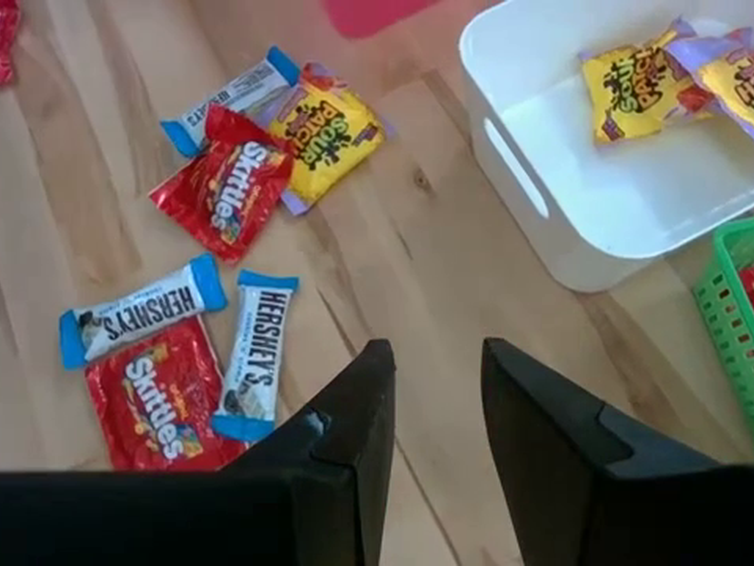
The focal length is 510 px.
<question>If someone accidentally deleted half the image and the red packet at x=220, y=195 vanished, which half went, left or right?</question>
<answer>Left.</answer>
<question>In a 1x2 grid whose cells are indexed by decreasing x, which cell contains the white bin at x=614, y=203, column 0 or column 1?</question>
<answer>Column 0.</answer>
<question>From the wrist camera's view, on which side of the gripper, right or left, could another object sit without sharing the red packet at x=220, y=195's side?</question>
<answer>Right.</answer>
